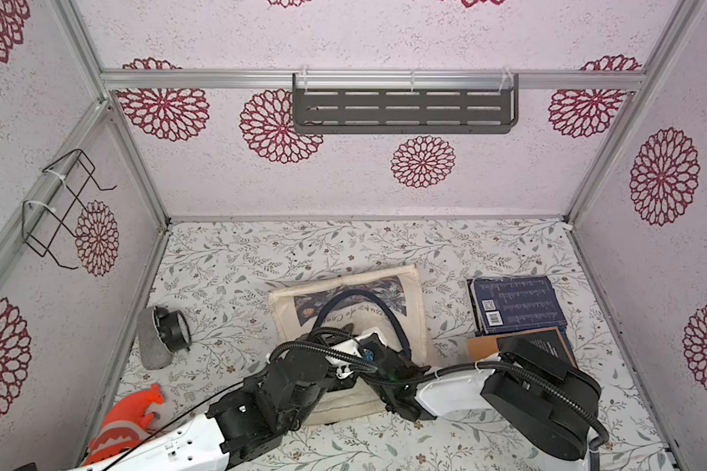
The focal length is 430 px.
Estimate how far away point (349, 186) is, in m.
1.202
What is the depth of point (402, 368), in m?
0.745
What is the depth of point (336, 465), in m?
0.823
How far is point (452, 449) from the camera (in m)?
0.842
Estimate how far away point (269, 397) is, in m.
0.550
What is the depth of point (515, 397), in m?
0.506
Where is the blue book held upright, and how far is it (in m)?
(497, 302), 0.996 m
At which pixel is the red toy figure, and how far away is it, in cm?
(127, 422), 79.9 cm
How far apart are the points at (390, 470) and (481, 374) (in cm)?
36.1
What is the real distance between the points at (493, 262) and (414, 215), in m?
0.267
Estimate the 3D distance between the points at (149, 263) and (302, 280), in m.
0.447
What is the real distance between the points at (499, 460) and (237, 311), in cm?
65.3
